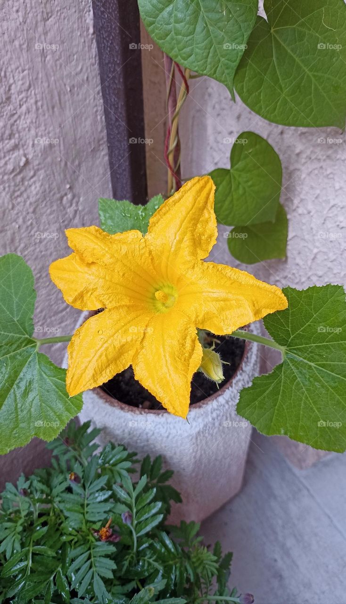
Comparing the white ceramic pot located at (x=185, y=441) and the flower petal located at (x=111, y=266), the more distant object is the white ceramic pot.
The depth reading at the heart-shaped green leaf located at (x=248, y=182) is 526 millimetres.
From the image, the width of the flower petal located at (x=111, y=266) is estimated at 52 millimetres.
